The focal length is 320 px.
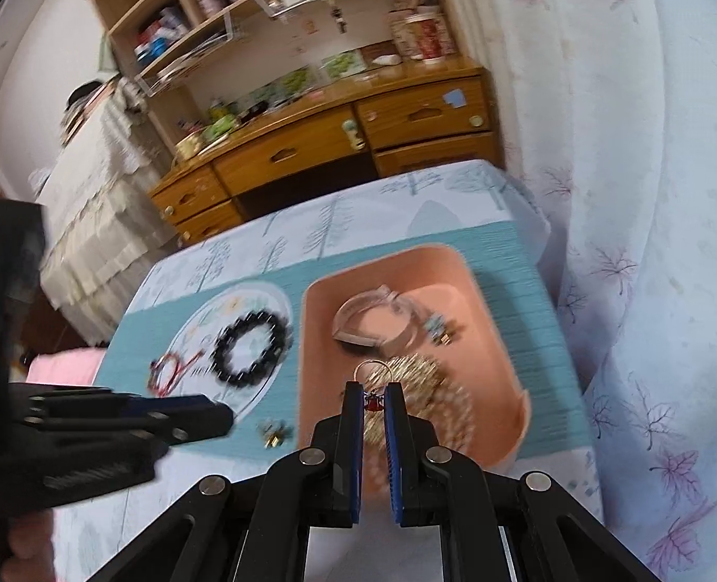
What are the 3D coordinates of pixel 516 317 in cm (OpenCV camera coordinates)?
(12.3, 1.9, 22.9)

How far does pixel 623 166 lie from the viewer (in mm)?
253

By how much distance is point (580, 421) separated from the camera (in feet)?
0.516

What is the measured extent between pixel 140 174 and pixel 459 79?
1248mm

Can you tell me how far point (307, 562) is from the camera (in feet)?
0.507

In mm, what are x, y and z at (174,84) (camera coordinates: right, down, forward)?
(-768, -874, 974)

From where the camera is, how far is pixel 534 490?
5.6cm

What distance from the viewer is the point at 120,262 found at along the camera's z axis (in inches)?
45.32

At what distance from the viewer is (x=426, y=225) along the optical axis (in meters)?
0.348

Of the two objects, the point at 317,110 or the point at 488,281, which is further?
the point at 317,110

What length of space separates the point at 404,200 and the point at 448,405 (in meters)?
0.278

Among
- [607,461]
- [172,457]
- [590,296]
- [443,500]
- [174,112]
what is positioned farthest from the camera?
[174,112]

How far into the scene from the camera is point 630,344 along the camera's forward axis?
23.2 cm

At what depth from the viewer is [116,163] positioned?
38.93 inches

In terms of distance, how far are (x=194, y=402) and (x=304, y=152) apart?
0.866 metres

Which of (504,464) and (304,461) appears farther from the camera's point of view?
(504,464)

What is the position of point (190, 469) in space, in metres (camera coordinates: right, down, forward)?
(-0.159, 0.162, 0.235)

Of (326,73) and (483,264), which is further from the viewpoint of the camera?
(326,73)

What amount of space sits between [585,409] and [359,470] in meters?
0.174

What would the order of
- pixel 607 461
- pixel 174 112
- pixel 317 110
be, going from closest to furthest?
pixel 607 461 < pixel 317 110 < pixel 174 112

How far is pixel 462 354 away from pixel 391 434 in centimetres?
15.1

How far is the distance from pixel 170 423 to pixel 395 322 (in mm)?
193

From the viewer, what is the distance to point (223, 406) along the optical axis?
0.494 ft
